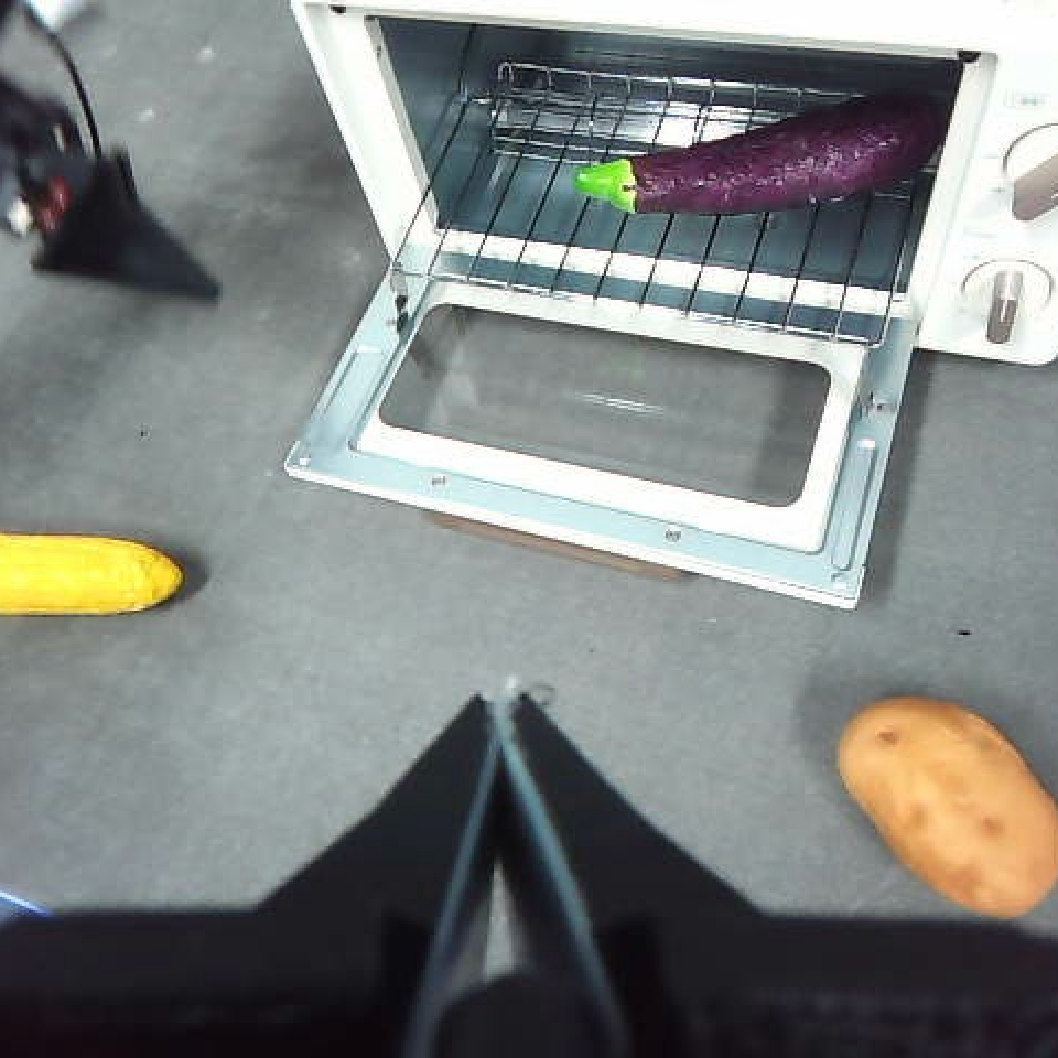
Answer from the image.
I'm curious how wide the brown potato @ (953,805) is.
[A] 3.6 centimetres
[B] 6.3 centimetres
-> B
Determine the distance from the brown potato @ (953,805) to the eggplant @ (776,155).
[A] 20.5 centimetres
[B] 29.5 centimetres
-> B
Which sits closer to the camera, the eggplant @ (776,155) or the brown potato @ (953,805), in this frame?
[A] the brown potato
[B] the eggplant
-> A
